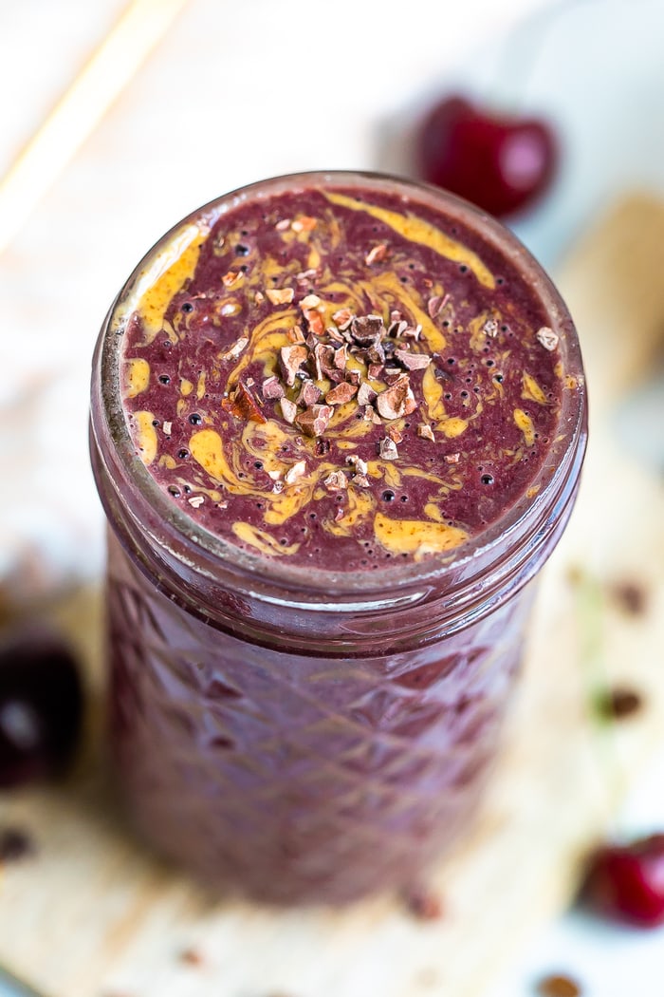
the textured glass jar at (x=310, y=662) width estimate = 59 millimeters.
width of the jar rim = 65 millimeters.
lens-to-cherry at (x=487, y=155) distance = 445 millimeters.
